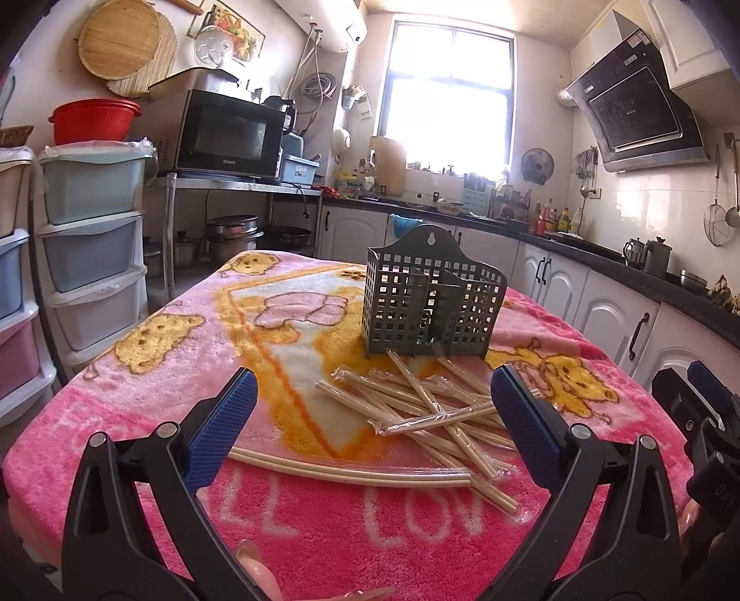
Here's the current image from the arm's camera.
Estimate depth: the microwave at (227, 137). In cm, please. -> 72.4 centimeters
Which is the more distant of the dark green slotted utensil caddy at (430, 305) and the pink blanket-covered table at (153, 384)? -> The dark green slotted utensil caddy
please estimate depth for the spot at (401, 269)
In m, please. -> 0.387 meters
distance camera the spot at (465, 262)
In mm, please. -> 401 millimeters
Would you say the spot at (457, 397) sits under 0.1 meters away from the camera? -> Nope
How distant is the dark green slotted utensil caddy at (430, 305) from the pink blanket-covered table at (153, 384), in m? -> 0.327 meters
